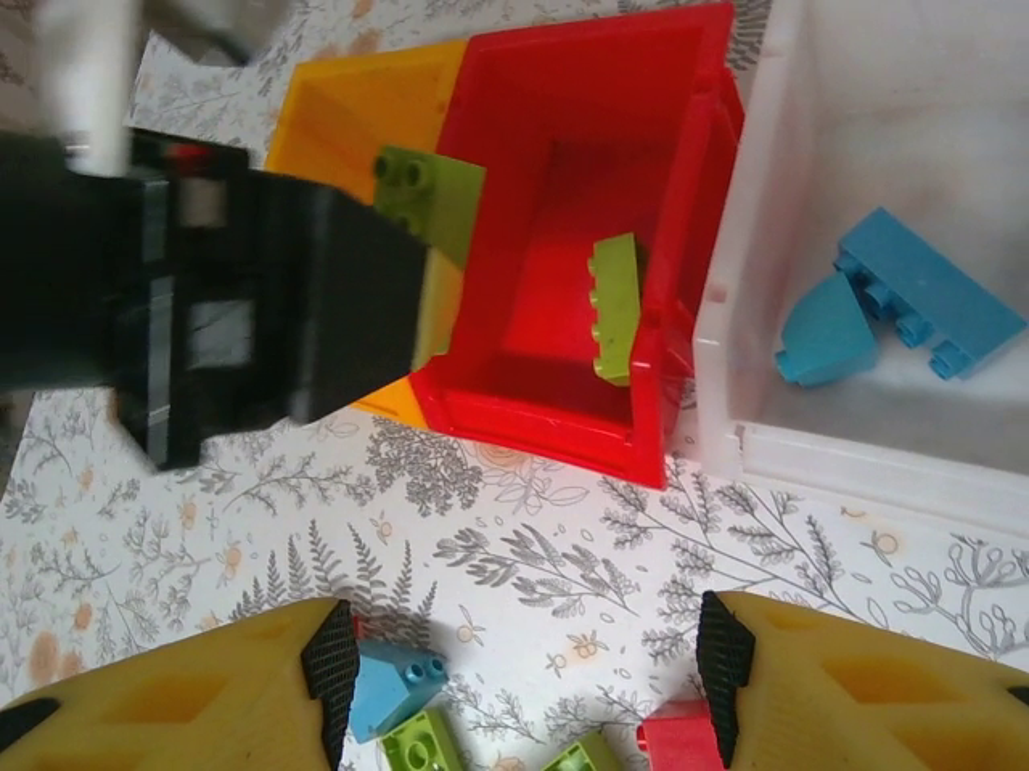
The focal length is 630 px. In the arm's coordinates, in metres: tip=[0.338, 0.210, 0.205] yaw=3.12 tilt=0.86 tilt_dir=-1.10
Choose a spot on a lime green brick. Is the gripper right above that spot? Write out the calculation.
Lime green brick: pixel (426, 191)
Where the gripper would land: (751, 589)
Offset right in the image ~ -0.061 m
Offset up in the image ~ 0.123 m
Image right, in the arm's axes = (cos(yaw), sin(yaw)) = (cos(3.12), sin(3.12)) = (-1.000, 0.022)
Image up, in the arm's axes = (-sin(yaw), cos(yaw)) = (-0.022, -1.000)
Move = offset right * image right + offset up * image up = -0.061 * (-1.000, 0.022) + 0.123 * (-0.022, -1.000) = (0.058, -0.124) m
Goal = tip + move = (0.338, 0.210) + (0.058, -0.124) = (0.396, 0.086) m
Distance to move = sqrt(0.058**2 + (-0.124)**2) = 0.137 m
Lined up (within 0.02 m)? 0.137 >= 0.02, so no
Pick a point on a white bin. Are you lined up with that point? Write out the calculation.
White bin: pixel (888, 103)
Where the gripper would land: (751, 589)
Offset right in the image ~ 0.081 m
Offset up in the image ~ 0.196 m
Image right, in the arm's axes = (cos(yaw), sin(yaw)) = (cos(3.12), sin(3.12)) = (-1.000, 0.022)
Image up, in the arm's axes = (-sin(yaw), cos(yaw)) = (-0.022, -1.000)
Move = offset right * image right + offset up * image up = 0.081 * (-1.000, 0.022) + 0.196 * (-0.022, -1.000) = (-0.085, -0.194) m
Goal = tip + move = (0.338, 0.210) + (-0.085, -0.194) = (0.253, 0.016) m
Distance to move = sqrt((-0.085)**2 + (-0.194)**2) = 0.212 m
Lined up (within 0.02 m)? 0.212 >= 0.02, so no
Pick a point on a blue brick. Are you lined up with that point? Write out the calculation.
Blue brick: pixel (906, 281)
Where the gripper would land: (751, 589)
Offset right in the image ~ 0.071 m
Offset up in the image ~ 0.103 m
Image right, in the arm's axes = (cos(yaw), sin(yaw)) = (cos(3.12), sin(3.12)) = (-1.000, 0.022)
Image up, in the arm's axes = (-sin(yaw), cos(yaw)) = (-0.022, -1.000)
Move = offset right * image right + offset up * image up = 0.071 * (-1.000, 0.022) + 0.103 * (-0.022, -1.000) = (-0.073, -0.101) m
Goal = tip + move = (0.338, 0.210) + (-0.073, -0.101) = (0.265, 0.109) m
Distance to move = sqrt((-0.073)**2 + (-0.101)**2) = 0.125 m
Lined up (within 0.02 m)? 0.125 >= 0.02, so no
